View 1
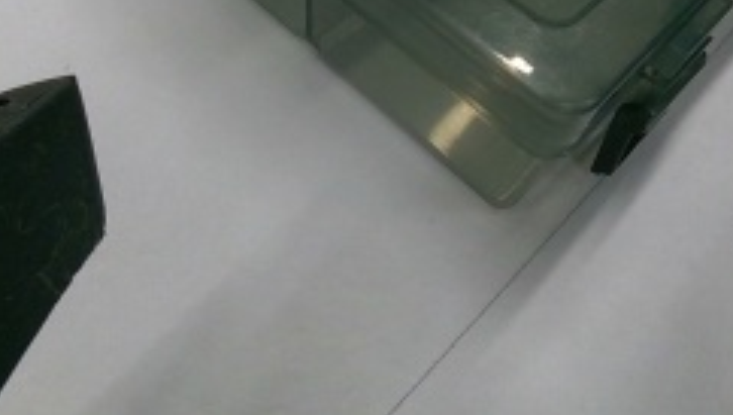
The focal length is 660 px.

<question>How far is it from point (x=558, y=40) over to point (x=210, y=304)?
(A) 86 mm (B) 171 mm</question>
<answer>A</answer>
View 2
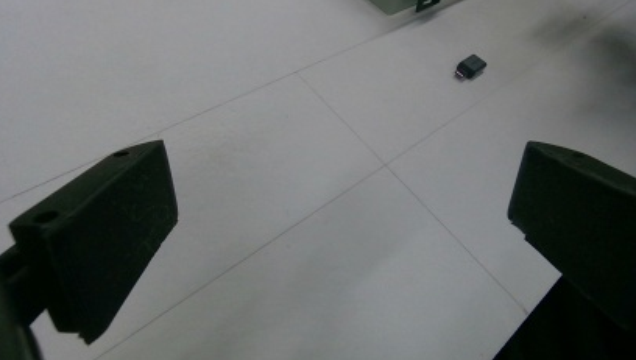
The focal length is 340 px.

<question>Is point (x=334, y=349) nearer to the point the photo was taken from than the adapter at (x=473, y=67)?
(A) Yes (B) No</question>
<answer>A</answer>
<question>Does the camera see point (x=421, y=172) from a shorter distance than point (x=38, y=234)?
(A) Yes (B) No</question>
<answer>B</answer>
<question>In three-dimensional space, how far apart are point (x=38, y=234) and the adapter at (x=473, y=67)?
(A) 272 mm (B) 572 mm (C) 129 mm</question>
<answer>A</answer>
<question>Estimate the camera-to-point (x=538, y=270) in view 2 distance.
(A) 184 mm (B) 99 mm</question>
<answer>A</answer>
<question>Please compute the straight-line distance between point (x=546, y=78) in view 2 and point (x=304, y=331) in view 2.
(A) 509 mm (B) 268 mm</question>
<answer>B</answer>
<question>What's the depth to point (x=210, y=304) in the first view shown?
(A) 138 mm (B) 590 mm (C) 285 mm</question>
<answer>A</answer>
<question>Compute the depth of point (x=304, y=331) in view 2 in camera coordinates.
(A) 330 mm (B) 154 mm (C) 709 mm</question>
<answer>B</answer>
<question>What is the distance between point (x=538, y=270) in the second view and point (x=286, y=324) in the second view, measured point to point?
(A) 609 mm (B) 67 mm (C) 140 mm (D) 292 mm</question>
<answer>C</answer>
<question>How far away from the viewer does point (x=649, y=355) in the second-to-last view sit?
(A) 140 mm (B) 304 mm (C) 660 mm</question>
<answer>A</answer>
